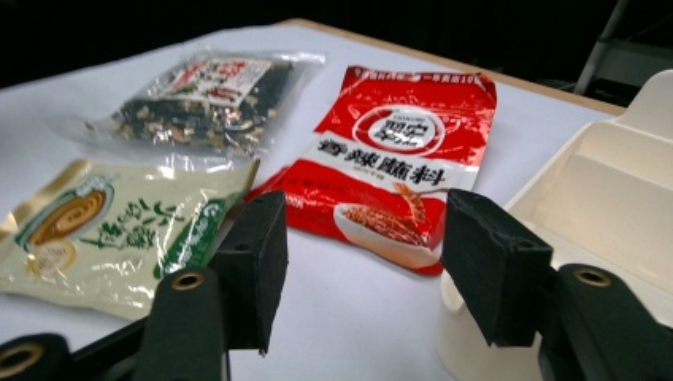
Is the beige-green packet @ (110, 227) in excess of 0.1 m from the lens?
yes

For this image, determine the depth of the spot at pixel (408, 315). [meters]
0.20 m

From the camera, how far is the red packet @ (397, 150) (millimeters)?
308 mm

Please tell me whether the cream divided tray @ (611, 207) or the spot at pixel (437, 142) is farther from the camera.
the spot at pixel (437, 142)

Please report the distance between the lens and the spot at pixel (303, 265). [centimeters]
22 cm

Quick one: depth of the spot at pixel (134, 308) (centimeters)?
20 cm

